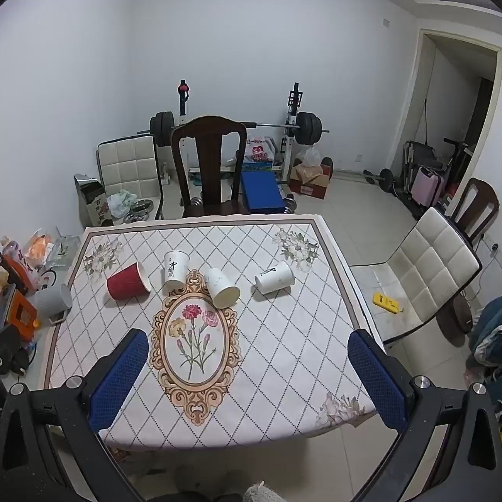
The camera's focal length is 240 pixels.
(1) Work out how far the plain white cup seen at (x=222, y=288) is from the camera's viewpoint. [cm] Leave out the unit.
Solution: 55.5
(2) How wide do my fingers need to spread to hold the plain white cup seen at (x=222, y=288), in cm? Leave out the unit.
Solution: 6.1
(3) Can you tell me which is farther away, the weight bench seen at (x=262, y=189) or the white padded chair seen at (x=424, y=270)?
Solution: weight bench
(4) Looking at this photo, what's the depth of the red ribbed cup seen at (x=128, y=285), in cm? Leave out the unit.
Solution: 55.0
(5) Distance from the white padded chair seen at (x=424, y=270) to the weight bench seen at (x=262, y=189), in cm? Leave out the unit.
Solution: 136.2
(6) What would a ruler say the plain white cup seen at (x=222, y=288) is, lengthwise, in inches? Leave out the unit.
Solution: 4.5
